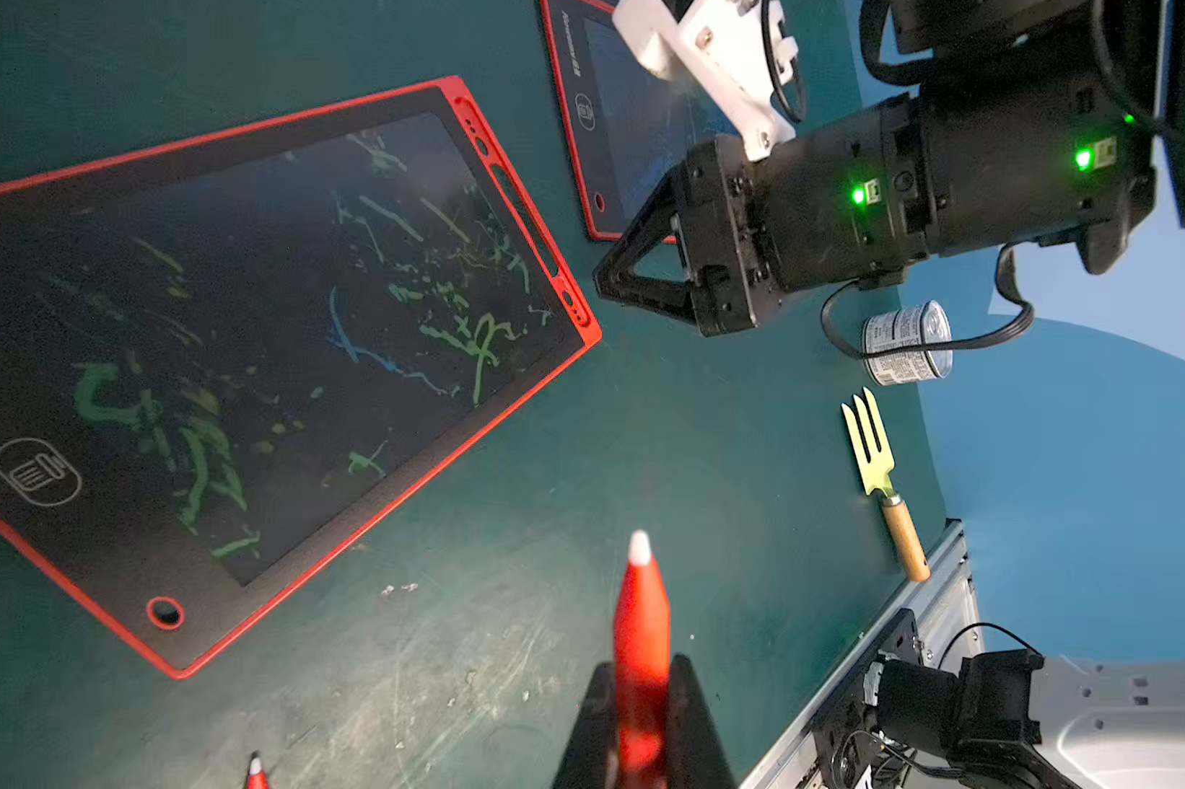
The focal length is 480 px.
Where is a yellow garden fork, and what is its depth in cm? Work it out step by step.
Pixel: (867, 438)
Edges: (855, 396), (913, 580)
Apparent size = √((913 - 855)² + (580 - 396)²) = 193 px
True size ≈ 18.6 cm
Depth = focal length × true size / apparent size = 480 × 18.6 / 193 = 46.3 cm
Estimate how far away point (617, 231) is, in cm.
29.8
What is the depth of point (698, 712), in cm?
7.8
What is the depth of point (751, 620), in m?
0.34
